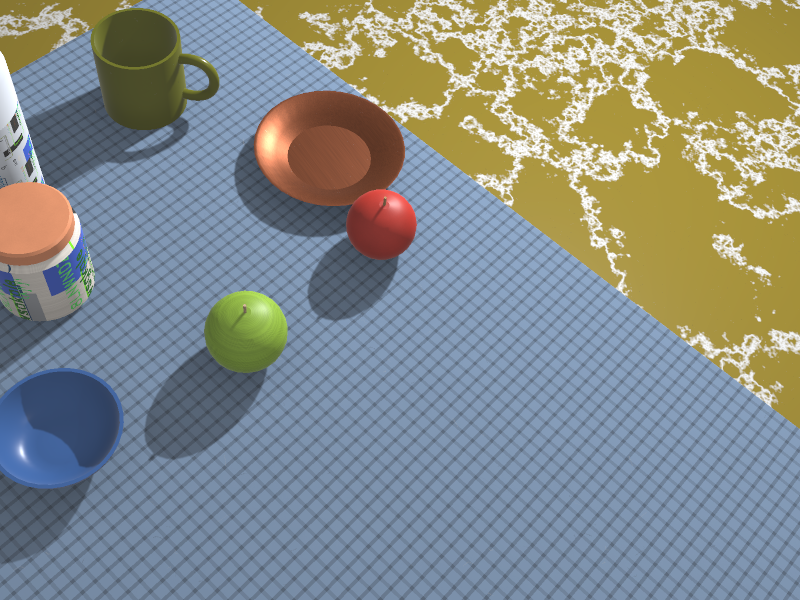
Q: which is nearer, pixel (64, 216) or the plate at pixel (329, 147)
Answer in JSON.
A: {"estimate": "pixel (64, 216)"}
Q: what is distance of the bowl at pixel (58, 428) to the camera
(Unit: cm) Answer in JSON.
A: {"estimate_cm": 77.2}
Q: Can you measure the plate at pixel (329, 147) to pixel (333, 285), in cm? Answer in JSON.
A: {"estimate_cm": 15.9}
